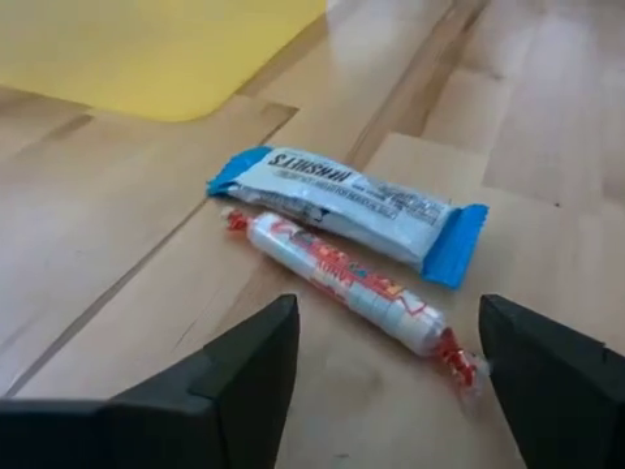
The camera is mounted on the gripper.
pixel (173, 274) vs pixel (336, 48) farther = pixel (336, 48)
farther-by pixel (202, 130) vs pixel (199, 338) (metres) = 0.070
pixel (294, 198) depth estimate (metres) = 0.134
pixel (494, 143) observed depth (metres) = 0.172
pixel (182, 229) camera depth (metres) = 0.144
range pixel (494, 143) to pixel (182, 229) (metres) = 0.128
